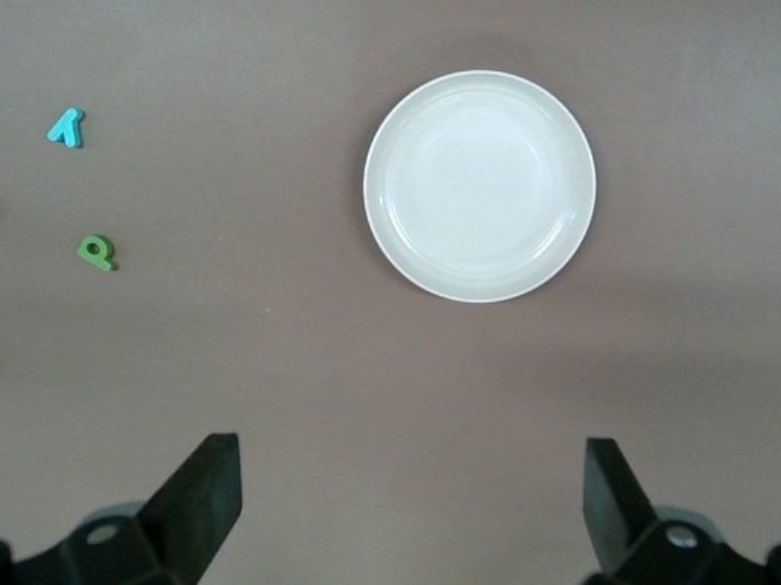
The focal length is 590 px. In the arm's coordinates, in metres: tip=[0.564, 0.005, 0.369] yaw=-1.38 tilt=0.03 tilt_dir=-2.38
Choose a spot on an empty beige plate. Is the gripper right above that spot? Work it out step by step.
Empty beige plate: at (480, 186)
Spot straight below the gripper: (433, 246)
Offset right in the image ≈ 0.044 m
Offset up in the image ≈ 0.053 m
Image right, in the arm's axes = (cos(yaw), sin(yaw)) = (cos(-1.38), sin(-1.38)) = (0.190, -0.982)
Image up, in the arm's axes = (-sin(yaw), cos(yaw)) = (0.982, 0.190)
Move = offset right × image right + offset up × image up = 0.044 × (0.190, -0.982) + 0.053 × (0.982, 0.190) = (0.060, -0.033) m
Goal = tip + move = (0.564, 0.005) + (0.060, -0.033) = (0.624, -0.028) m
Length of the move = √(0.060² + (-0.033)²) = 0.068 m
Lined up (within 0.02 m)? 0.068 ≥ 0.02, so no
